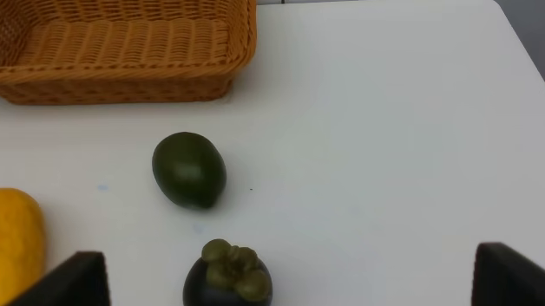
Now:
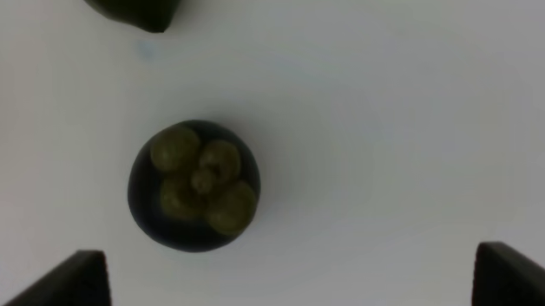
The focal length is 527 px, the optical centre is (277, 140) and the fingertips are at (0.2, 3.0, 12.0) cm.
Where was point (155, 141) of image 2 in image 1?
[205, 247]
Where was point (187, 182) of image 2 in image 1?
[223, 266]
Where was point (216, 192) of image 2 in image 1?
[242, 274]
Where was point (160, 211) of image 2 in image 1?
[204, 292]
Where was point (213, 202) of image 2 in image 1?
[240, 280]
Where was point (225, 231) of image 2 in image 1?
[249, 297]
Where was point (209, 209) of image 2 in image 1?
[238, 283]
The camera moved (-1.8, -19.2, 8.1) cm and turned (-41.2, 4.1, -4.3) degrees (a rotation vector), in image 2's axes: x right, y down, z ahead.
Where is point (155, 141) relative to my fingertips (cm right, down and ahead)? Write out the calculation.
Match in image 1: (205, 247)
Lens distortion: small
Without the rotation = (205, 247) rotated by (41.2, -4.1, 4.3) degrees = (159, -171)
Disparity in y = -171 - 141 = -312 px
Pixels from centre = -171 - 140 = -311 px
Depth = (focal length * move down - pixels from centre * move ahead) / disparity = (527 * (-19.2) - (-311) * 8.1) / (-312) = (-10118.4 - (-2519.1)) / (-312) = -7599.3 / (-312) = 24.4 cm
Right of the camera = (x - centre x) * depth / focal length = (155 - 277) * 24.4 / 527 = -5.6 cm
Down from the camera = (y - centre y) * depth / focal length = (141 - 140) * 24.4 / 527 = 0.0 cm
From the fingertips = (right, down, depth) - fingertips = (-5.6, 0.0, 24.4) - (0.2, 3.0, 12.0) = (-5.8, -3.0, 12.4) cm
Is that point where the fingertips would close? no
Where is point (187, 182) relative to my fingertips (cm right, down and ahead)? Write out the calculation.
Match in image 1: (223, 266)
Lens distortion: small
Without the rotation = (223, 266) rotated by (41.2, -4.1, 4.3) degrees = (181, -145)
Disparity in y = -145 - 182 = -327 px
Pixels from centre = -145 - 140 = -285 px
Depth = (focal length * move down - pixels from centre * move ahead) / disparity = (527 * (-19.2) - (-285) * 8.1) / (-327) = (-10118.4 - (-2308.5)) / (-327) = -7809.9 / (-327) = 23.9 cm
Right of the camera = (x - centre x) * depth / focal length = (187 - 277) * 23.9 / 527 = -4.1 cm
Down from the camera = (y - centre y) * depth / focal length = (182 - 140) * 23.9 / 527 = 1.9 cm
From the fingertips = (right, down, depth) - fingertips = (-4.1, 1.9, 23.9) - (0.2, 3.0, 12.0) = (-4.3, -1.1, 11.9) cm
Is that point where the fingertips would close? no
